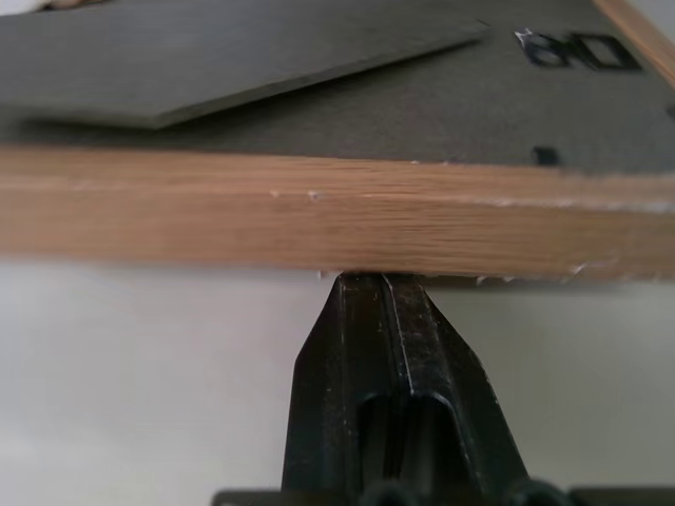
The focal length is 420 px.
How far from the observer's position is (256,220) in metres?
0.081

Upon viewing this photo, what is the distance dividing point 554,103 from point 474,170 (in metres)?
0.055

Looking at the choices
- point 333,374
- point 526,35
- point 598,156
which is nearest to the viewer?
point 333,374

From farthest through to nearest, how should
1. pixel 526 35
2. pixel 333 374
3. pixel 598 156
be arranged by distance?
pixel 526 35 → pixel 598 156 → pixel 333 374

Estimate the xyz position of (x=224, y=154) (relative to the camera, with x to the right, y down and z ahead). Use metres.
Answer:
(-0.023, -0.020, 0.084)

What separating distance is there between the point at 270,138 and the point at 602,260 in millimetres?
75

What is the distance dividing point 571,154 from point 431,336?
60mm

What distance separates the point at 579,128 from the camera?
0.106 meters

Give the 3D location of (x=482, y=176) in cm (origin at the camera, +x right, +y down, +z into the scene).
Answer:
(2.8, -1.5, 8.1)

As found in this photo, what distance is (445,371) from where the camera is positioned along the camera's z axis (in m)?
0.063

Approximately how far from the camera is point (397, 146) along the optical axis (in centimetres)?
9.7

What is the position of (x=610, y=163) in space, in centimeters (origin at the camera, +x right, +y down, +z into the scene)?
(6.1, -2.0, 9.3)

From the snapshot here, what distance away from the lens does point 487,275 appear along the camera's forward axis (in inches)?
3.43

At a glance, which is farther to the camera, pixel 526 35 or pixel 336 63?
pixel 526 35

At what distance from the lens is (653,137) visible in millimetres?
103

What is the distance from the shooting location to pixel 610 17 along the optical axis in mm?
159

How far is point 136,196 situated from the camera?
79 millimetres

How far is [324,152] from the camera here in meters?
0.093

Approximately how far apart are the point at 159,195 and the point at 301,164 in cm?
2.8

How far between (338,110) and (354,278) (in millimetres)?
47

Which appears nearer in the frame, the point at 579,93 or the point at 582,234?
the point at 582,234

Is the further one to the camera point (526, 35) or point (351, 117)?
point (526, 35)
